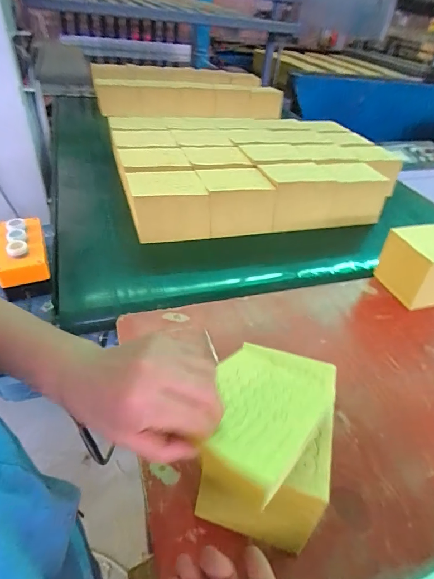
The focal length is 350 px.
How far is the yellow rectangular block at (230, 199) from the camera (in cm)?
83.3
